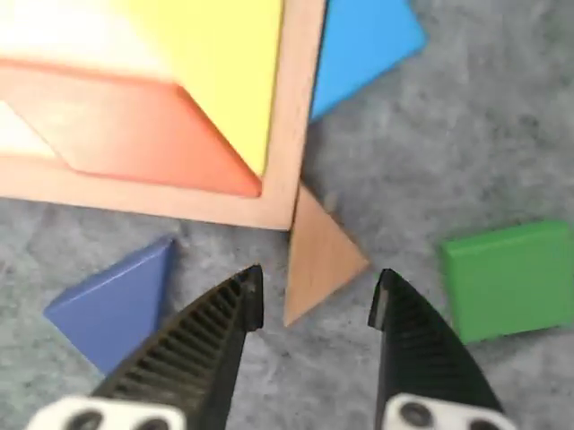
The range from the camera to the tan triangle at [319, 256] is 11.9 centimetres.
Comparing the green square at [512, 279] and the point at [196, 47], the more distant object is the green square at [512, 279].
The blue-violet triangle at [117, 301] and the point at [126, 29] differ in depth, and the closer of them is the point at [126, 29].
Relative to the camera, the point at [463, 81] sits at a depth of 10.7 centimetres.
The distance between the lens and the point at [52, 234] is 12.4 centimetres.
The image puts the point at [134, 99] at a depth of 9.9 centimetres.
The distance from the camera to the point at [376, 227] is 12.4 centimetres.
The distance from the camera to the point at [124, 266] is 12.1 centimetres.
